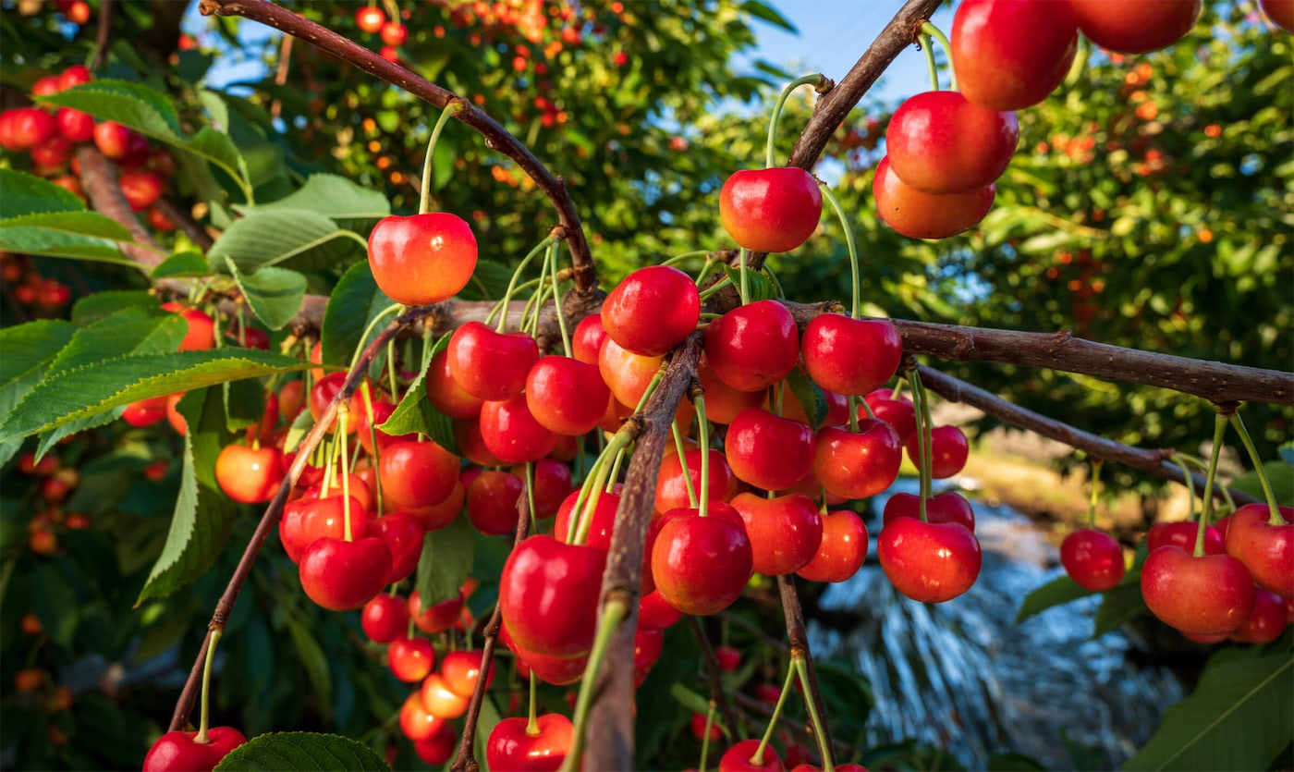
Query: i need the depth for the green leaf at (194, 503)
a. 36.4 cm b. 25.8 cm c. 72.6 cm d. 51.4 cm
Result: b.
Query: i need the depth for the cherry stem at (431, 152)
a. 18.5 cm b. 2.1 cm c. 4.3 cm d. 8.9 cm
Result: a.
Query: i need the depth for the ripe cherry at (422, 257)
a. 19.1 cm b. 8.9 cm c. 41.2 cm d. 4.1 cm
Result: a.
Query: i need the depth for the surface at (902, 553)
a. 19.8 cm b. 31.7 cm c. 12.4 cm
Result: a.
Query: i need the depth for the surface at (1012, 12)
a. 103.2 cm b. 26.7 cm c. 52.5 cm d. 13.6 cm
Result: d.
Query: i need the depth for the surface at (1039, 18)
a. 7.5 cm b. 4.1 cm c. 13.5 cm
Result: c.
